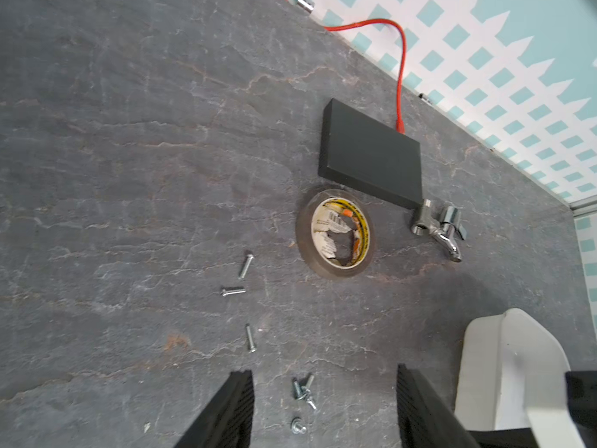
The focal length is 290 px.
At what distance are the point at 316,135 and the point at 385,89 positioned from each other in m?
0.183

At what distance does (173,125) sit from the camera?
30.6 cm

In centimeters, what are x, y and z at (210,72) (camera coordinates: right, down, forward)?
(-10.0, -16.3, 34.1)

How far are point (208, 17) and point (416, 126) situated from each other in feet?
1.131

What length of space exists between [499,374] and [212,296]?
1.101 ft

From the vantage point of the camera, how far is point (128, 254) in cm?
25.8

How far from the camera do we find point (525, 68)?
0.471m

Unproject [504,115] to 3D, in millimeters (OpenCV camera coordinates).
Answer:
(420, -207, 558)

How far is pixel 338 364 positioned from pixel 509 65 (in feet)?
1.768

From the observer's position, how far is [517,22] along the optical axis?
16.48 inches

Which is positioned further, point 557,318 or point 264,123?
point 557,318

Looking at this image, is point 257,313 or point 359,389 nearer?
point 257,313

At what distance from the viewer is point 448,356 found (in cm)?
37.2

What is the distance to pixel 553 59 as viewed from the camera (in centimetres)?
44.9

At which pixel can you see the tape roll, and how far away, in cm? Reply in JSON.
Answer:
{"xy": [321, 216], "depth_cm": 34.4}

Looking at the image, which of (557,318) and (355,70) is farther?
(557,318)

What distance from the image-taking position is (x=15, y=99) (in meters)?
0.257

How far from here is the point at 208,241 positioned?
0.945 feet
